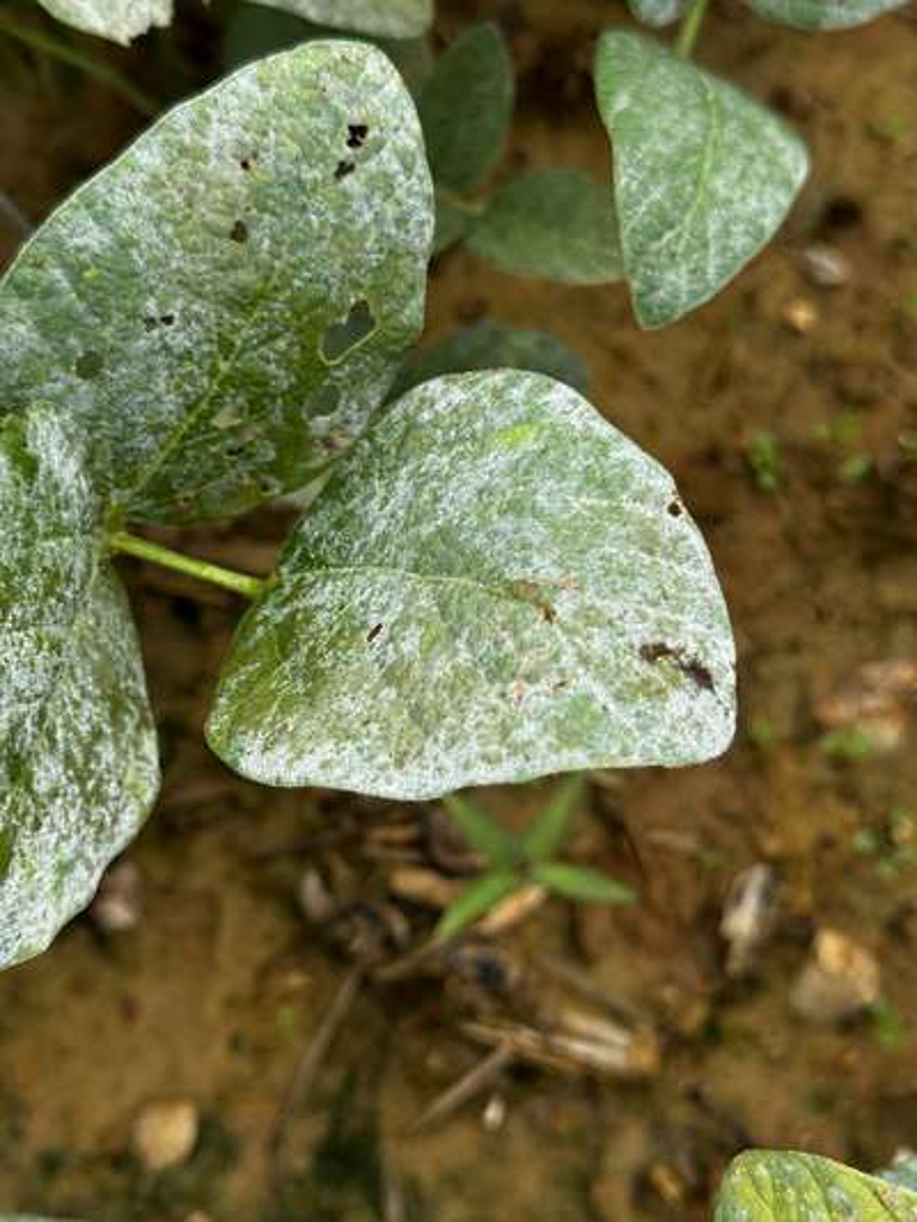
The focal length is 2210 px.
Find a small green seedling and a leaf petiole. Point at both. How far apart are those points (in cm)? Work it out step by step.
Small green seedling: pixel (526, 860), depth ≈ 53.8 cm
Leaf petiole: pixel (186, 565), depth ≈ 37.3 cm
Gap across the image ≈ 9.3 cm
Depth gap = 53.8 − 37.3 = 16.5 cm
Total distance = √(gap across the image² + depth gap²) = √(9.3² + 16.5²) = 18.9 cm
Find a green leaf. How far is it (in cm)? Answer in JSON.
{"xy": [480, 606], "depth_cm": 33.7}
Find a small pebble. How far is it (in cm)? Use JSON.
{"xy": [835, 980], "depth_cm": 54.9}
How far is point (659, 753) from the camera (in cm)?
31.9
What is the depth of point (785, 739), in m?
0.564
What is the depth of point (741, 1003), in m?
0.551
